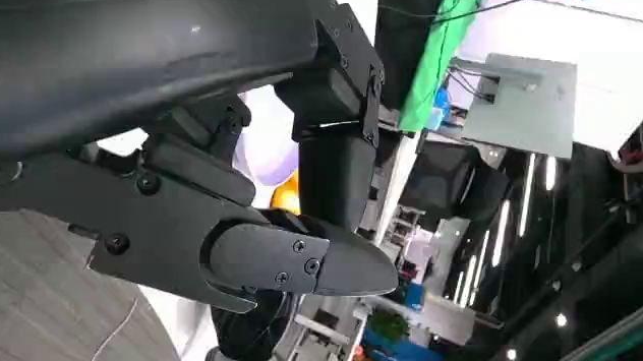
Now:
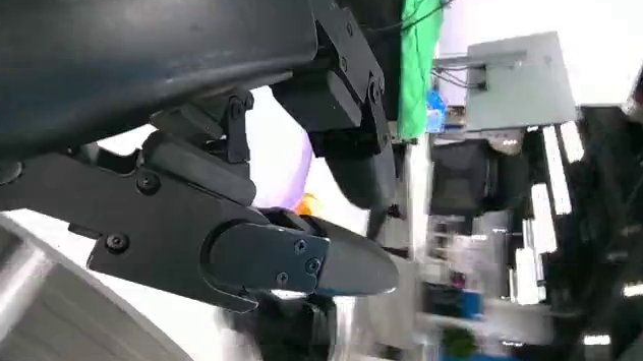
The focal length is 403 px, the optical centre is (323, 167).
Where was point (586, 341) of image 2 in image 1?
[509, 354]
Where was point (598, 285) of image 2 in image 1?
[533, 308]
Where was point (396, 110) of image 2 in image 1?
[402, 102]
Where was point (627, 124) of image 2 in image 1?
[609, 170]
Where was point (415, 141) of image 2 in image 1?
[412, 135]
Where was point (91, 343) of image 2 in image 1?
[44, 241]
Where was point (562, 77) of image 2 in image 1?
[567, 112]
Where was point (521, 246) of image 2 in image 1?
[475, 254]
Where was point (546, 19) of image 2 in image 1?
[571, 49]
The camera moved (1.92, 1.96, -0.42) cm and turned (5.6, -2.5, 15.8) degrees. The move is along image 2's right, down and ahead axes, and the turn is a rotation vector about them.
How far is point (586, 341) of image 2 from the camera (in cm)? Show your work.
Same point in image 1: (509, 354)
Lens distortion: small
Corrected for the turn = (509, 354) rotated by (-5.6, 2.5, -15.8) degrees = (593, 343)
Parallax in x = 593 - 586 = 7 px, too small to triangulate
Estimated depth: about 417.3 cm
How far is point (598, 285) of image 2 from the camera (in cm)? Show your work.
Same point in image 1: (533, 308)
Lens distortion: small
Corrected for the turn = (533, 308) rotated by (-5.6, 2.5, -15.8) degrees = (601, 288)
Parallax in x = 601 - 598 = 3 px, too small to triangulate
Estimated depth: about 415.4 cm
